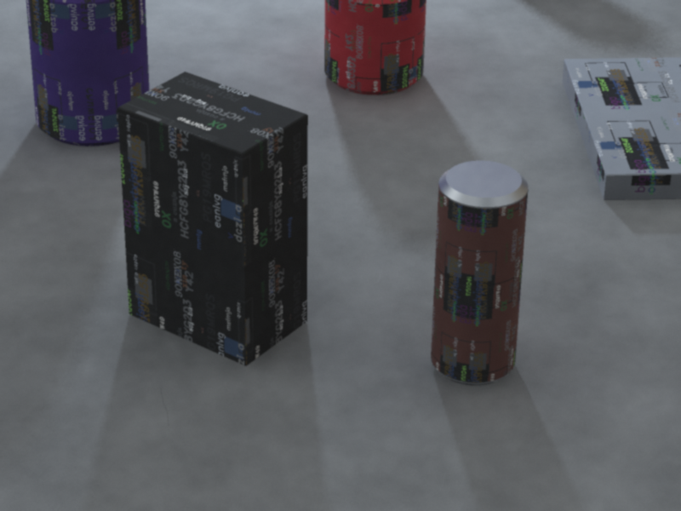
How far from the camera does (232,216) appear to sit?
43.96 inches

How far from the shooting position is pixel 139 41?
4.560 ft

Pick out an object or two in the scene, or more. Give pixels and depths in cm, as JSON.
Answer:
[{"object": "box", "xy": [215, 215], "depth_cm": 112.5}]

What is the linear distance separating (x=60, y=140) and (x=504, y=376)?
1.430ft

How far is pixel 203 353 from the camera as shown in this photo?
1.18m

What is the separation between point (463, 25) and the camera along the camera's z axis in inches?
63.36

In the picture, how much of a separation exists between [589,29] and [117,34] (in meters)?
0.45

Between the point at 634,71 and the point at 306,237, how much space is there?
423mm

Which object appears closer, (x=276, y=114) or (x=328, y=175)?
(x=276, y=114)

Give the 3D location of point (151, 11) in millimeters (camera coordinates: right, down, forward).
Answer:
(-165, -213, 1626)

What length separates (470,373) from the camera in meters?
1.15

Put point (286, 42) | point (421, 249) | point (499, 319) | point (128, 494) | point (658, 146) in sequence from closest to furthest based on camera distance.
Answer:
point (128, 494), point (499, 319), point (421, 249), point (658, 146), point (286, 42)

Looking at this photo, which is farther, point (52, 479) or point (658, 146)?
point (658, 146)

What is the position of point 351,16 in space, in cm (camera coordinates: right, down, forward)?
(0.9, -18.7, 145.6)

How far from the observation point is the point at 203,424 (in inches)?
43.97

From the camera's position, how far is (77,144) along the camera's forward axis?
141.0 centimetres

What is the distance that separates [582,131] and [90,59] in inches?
14.87

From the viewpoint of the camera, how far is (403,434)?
1.11 metres
